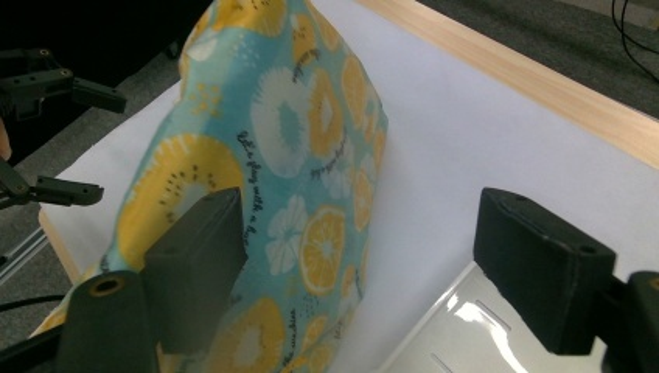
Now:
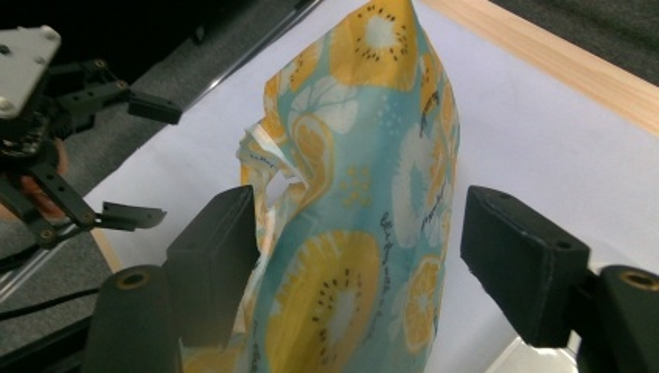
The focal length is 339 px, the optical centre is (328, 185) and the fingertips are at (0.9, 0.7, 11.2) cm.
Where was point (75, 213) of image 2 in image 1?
[7, 185]
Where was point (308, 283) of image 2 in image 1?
[158, 174]
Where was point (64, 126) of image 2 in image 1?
[3, 106]
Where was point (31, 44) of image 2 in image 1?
out of view
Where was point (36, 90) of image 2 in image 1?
out of view
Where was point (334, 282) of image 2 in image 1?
[182, 174]
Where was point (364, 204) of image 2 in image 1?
[213, 114]
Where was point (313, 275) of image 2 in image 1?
[163, 168]
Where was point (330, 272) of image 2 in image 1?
[178, 166]
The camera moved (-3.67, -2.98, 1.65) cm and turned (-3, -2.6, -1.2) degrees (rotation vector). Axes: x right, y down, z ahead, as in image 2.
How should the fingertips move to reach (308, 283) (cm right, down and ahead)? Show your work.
Same point in image 1: (158, 174)
Lens distortion: small
Corrected for the turn = (158, 174) rotated by (3, 2.6, 1.2) degrees = (177, 153)
Shift in x = 177 - 308 = -131 px
Pixels from centre = 177 - 328 = -151 px
Depth = (focal length × move right - pixels from centre × move ahead) / shift = (339 × (-3.67) - (-151) × 1.65) / (-131) = (-1244.13 - (-249.15)) / (-131) = -994.98 / (-131) = 7.6 cm
Right of the camera = (x - centre x) × depth / focal length = (308 - 328) × 7.6 / 339 = -0.4 cm
Down from the camera = (y - centre y) × depth / focal length = (283 - 185) × 7.6 / 339 = 2.2 cm
Offset = (right, down, depth) - fingertips = (-0.4, 2.2, 7.6) - (0.9, 0.7, 11.2) = (-1.3, 1.5, -3.6) cm
Between the fingers? maybe
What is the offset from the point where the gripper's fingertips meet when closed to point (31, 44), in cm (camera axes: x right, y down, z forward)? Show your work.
Same point in image 1: out of view, so can't triangulate
Depth by eye ≈ 22.4 cm
Right of the camera ≈ -19.8 cm
Down from the camera ≈ -9.4 cm
Offset = (right, down, depth) - fingertips = (-19.8, -9.4, 22.4) - (0.9, 0.7, 11.2) = (-20.7, -10.1, 11.2) cm
Between the fingers? no
